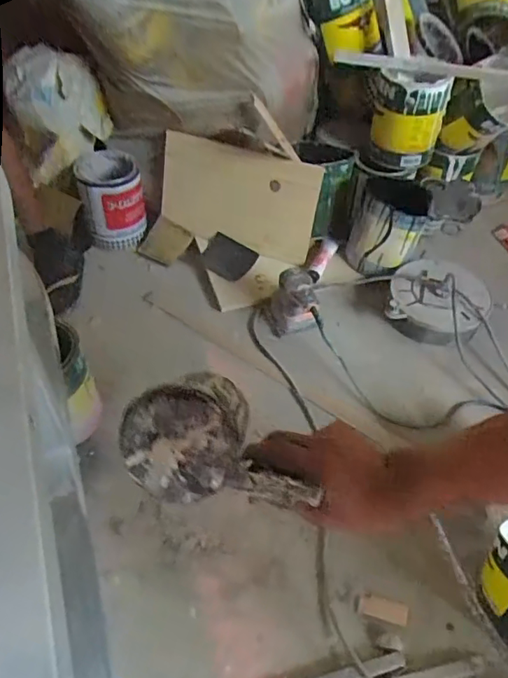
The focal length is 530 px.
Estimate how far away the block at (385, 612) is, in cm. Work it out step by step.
Edges: (357, 602), (408, 617)
Physical size: about 8.4 cm
Apparent size = sqrt((408 - 357)^2 + (617 - 602)^2) = 53 px
Depth = focal length * physical size / apparent size = 530 * 8.4 / 53 = 84.0 cm
